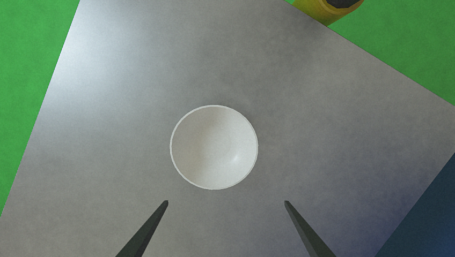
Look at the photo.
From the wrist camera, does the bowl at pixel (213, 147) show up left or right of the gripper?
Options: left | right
left
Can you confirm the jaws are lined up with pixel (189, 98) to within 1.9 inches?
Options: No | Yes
No
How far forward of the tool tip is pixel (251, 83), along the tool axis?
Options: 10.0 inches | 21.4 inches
10.0 inches
